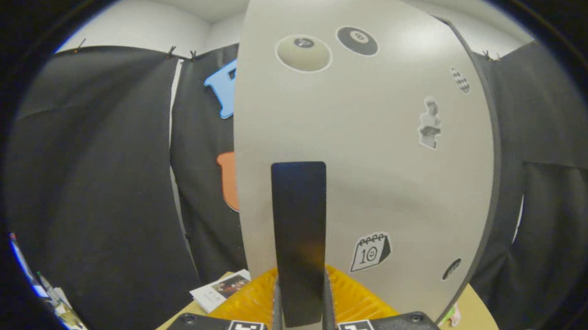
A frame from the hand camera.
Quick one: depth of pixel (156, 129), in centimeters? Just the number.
81.5
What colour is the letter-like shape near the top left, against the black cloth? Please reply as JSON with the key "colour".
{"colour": "blue"}
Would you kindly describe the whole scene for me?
A large pale panel decorated with small pictures, including two billiard balls and a calendar, fills much of the view. A dark upright bar and orange gripper parts are in front of it at the bottom. Black cloth hangs on both sides, with pale walls above.
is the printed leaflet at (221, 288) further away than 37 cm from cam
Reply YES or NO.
YES
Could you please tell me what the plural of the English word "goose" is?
Geese
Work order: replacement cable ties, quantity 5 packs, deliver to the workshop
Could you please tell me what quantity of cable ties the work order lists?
5 packs
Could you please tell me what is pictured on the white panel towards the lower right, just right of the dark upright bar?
A calendar showing the number 10
